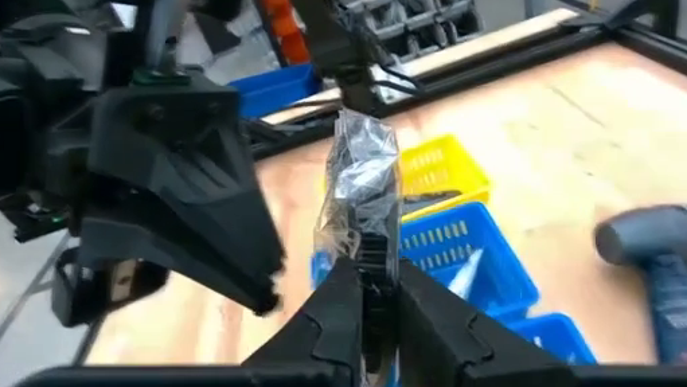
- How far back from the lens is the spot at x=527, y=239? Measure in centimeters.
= 39.2
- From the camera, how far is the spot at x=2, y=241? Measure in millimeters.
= 2879
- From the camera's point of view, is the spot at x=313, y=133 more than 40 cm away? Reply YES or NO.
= YES.
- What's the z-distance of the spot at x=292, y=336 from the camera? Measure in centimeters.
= 6.5
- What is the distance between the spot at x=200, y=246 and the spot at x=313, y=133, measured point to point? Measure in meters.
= 0.529
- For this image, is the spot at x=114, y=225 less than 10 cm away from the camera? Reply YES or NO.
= NO.
